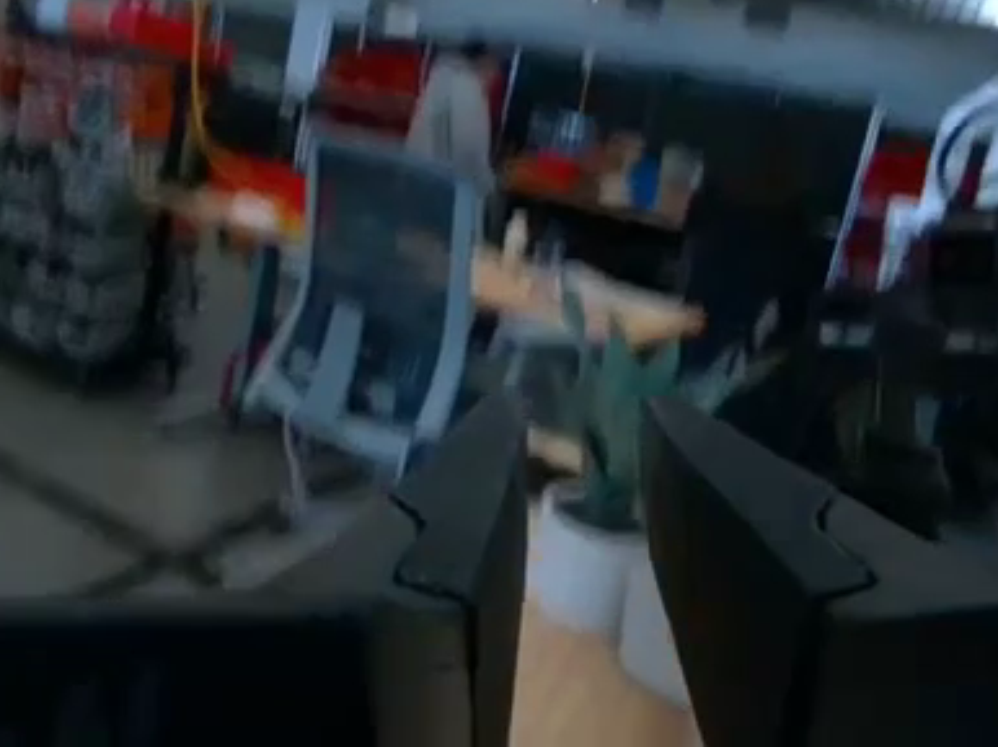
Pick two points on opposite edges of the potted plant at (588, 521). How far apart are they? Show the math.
True size ≈ 21.6 cm
Edge pixels: (550, 620), (653, 355)
Size in the image = √((653 - 550)² + (620 - 355)²) = 284 px
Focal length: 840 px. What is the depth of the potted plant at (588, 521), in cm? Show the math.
Depth = focal length · true size / size in the image = 840 · 21.6 / 284 = 63.9 cm
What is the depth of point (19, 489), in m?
2.377
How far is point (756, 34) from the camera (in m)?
4.772
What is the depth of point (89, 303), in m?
3.065
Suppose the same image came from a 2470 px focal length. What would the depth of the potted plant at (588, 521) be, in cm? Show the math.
Depth = focal length · true size / size in the image = 2470 · 21.6 / 284 = 187.9 cm
